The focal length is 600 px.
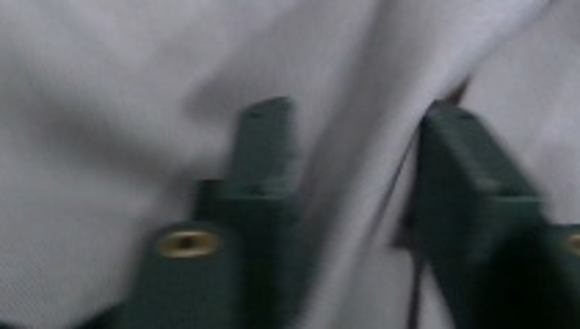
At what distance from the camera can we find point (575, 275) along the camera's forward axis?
6.3 centimetres

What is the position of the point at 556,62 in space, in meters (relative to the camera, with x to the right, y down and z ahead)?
(0.083, -0.032, 0.183)

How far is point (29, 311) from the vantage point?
110 millimetres

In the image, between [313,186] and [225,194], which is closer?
[225,194]

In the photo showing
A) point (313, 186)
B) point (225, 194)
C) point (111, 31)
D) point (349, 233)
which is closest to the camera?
point (225, 194)

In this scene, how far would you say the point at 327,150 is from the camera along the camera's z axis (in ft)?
0.484

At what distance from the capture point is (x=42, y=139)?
0.451 ft

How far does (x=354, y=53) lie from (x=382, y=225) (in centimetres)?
5.2

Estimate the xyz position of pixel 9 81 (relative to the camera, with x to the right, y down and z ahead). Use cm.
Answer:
(-6.6, -2.0, 14.2)

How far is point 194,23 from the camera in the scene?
0.170 m

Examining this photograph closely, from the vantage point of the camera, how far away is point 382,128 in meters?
0.133

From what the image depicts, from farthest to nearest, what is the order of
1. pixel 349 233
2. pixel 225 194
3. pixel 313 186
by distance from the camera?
pixel 313 186 > pixel 349 233 > pixel 225 194

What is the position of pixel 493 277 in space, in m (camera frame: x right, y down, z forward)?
(0.025, 0.014, 0.076)

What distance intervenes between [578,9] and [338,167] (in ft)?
0.376

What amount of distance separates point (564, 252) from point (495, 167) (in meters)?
0.016

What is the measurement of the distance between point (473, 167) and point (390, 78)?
69 mm

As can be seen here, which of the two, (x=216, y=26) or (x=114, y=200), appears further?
(x=216, y=26)

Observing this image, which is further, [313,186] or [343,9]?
[343,9]

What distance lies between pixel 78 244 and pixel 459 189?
0.257ft

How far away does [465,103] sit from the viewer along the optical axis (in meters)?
0.172

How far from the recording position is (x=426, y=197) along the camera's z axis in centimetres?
9.5

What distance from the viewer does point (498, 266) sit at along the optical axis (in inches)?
2.97
